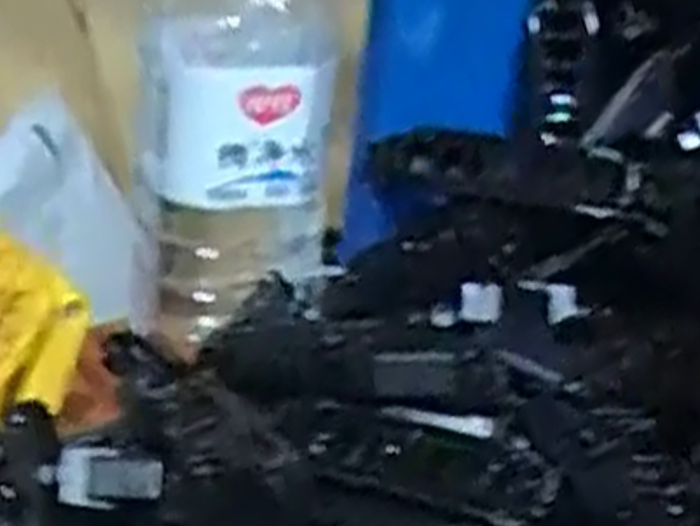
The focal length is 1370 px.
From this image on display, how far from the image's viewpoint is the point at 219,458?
33.1 centimetres

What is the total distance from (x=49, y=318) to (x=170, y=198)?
0.062 metres

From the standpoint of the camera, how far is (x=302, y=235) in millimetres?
488

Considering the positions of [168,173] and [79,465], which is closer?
[79,465]

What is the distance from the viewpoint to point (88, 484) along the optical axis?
1.202 feet

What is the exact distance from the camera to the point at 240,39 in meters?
0.484

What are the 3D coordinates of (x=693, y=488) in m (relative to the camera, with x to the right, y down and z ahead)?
(0.075, 0.050, 0.308)

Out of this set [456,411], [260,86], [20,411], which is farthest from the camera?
[260,86]

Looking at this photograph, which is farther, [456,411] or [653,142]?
[653,142]

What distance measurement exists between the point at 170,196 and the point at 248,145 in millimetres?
32

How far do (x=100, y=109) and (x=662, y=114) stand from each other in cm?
63.5

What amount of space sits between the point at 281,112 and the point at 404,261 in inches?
3.67

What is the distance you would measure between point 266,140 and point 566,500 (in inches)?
7.51

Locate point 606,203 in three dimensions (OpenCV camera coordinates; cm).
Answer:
(7.4, -1.7, 40.2)

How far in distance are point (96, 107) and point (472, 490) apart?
732mm

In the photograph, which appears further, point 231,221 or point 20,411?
point 231,221

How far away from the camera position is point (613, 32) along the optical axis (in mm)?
454

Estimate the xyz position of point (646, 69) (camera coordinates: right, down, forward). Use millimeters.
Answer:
(93, -61, 443)

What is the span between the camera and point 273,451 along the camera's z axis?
319mm

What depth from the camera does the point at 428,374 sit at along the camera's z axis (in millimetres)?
351

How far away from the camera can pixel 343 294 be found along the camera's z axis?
38.9 cm

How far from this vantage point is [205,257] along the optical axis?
1.551 feet

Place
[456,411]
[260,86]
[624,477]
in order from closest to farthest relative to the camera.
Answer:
1. [624,477]
2. [456,411]
3. [260,86]
